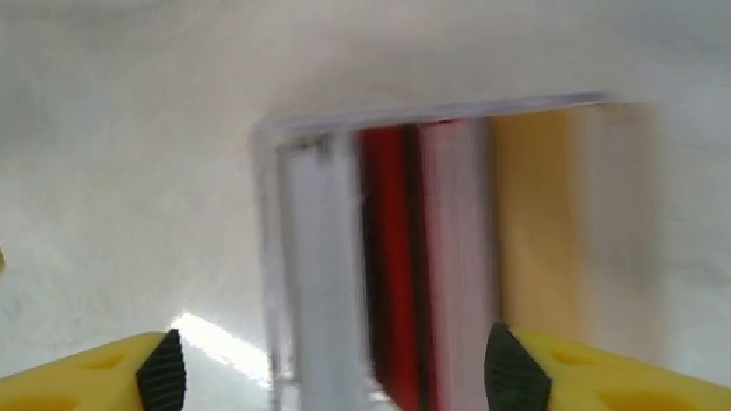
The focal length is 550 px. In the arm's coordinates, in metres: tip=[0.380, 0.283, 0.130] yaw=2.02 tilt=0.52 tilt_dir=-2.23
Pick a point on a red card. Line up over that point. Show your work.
Red card: at (392, 263)
Spot straight below the gripper: (388, 279)
Error right in the picture ≈ 0.001 m
Error up in the picture ≈ 0.004 m
Picture right, in the arm's axes = (cos(yaw), sin(yaw)) = (cos(2.02), sin(2.02)) = (-0.434, 0.901)
Picture up, in the arm's axes = (-sin(yaw), cos(yaw)) = (-0.901, -0.434)
Move = error right · picture right + error up · picture up = 0.001 · (-0.434, 0.901) + 0.004 · (-0.901, -0.434) = (-0.004, -0.001) m
Goal = tip + move = (0.380, 0.283) + (-0.004, -0.001) = (0.376, 0.282) m
Length of the move = √((-0.004)² + (-0.001)²) = 0.004 m
Lined up before moving (within 0.02 m)? 0.004 < 0.02, so yes
